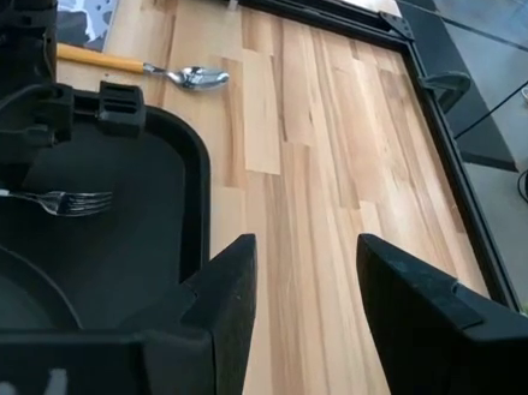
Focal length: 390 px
In the tool frame, the spoon at (182, 77) is offset from the fingertips by 12.4 cm to the left, 0.9 cm up and 38.9 cm forward.
